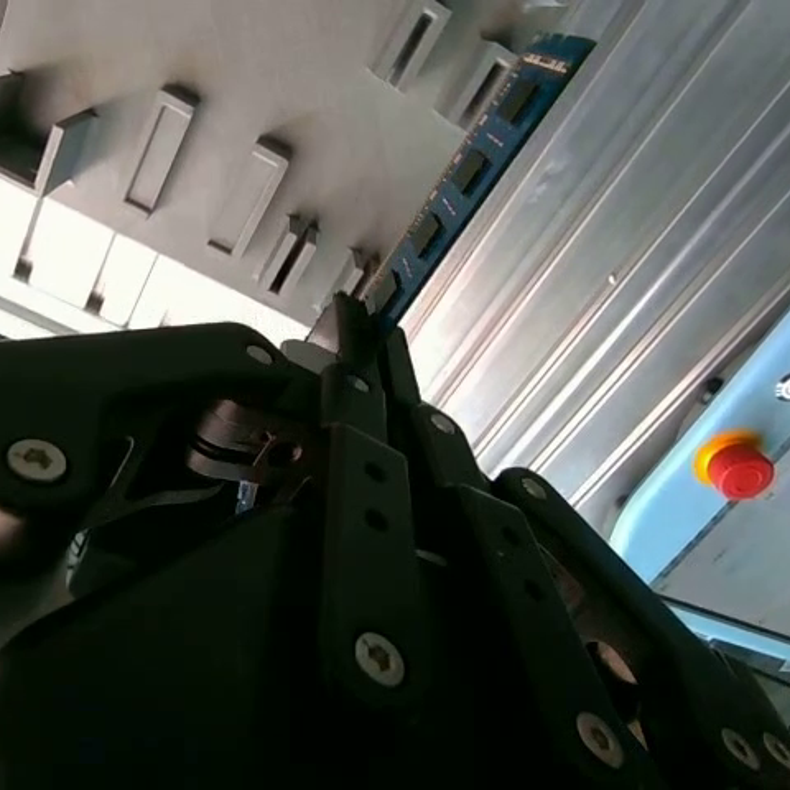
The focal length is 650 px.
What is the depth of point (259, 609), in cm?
7.4
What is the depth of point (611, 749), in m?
0.07
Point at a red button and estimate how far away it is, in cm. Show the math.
Position in the image: (738, 469)
Opposite edges: (719, 450), (761, 492)
Apparent size = √((761 - 719)² + (492 - 450)²) = 59 px
Real size ≈ 3.0 cm
Depth = focal length · real size / apparent size = 650 · 3.0 / 59 = 33.1 cm
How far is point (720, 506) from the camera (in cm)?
37.0
